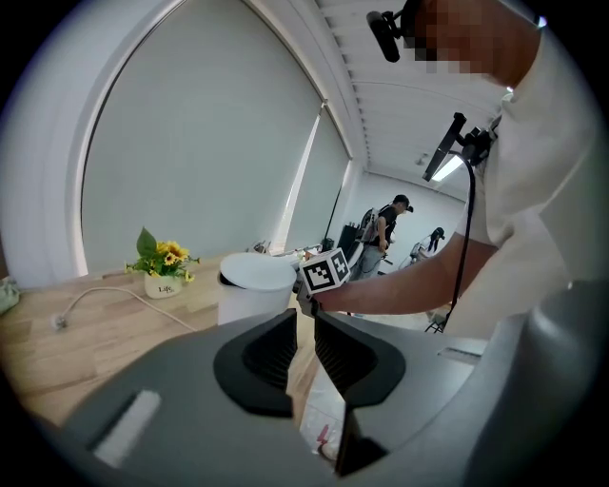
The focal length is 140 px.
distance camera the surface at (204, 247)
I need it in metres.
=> 0.956 m.
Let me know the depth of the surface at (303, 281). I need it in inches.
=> 10.9 in.
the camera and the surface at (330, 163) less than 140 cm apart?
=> No.
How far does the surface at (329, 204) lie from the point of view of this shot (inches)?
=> 114.9 in.
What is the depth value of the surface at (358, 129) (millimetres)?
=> 2150 mm.
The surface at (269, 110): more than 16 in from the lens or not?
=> Yes.
